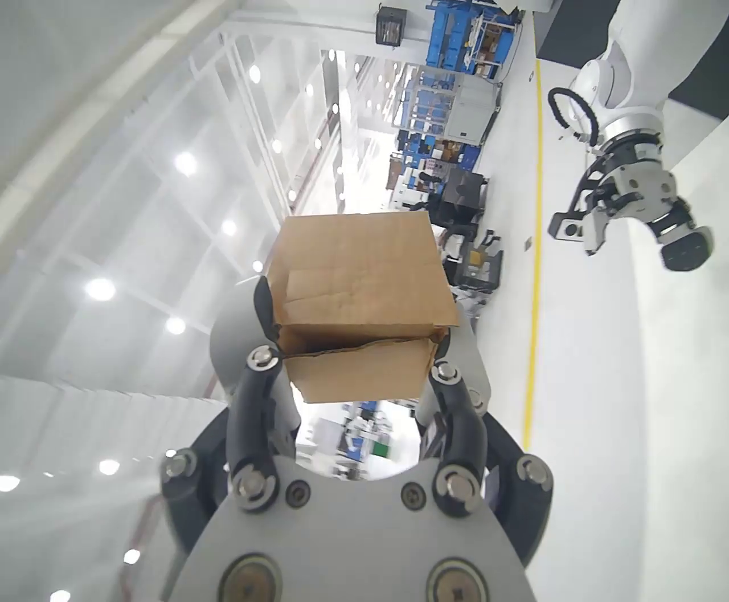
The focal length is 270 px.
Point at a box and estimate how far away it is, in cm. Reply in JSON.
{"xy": [365, 308], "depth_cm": 11.0}
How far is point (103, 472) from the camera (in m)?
4.448
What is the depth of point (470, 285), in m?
3.118
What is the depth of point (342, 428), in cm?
826.4
